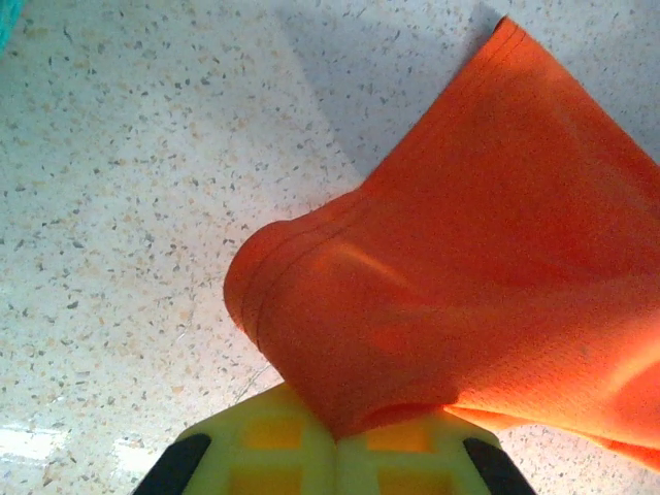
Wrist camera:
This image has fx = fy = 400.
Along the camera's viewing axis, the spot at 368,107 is 21.7 centimeters out.
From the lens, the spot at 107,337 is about 17.5 centimeters away.
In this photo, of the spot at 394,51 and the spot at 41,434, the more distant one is the spot at 394,51.
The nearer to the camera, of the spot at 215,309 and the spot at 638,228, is the spot at 215,309.
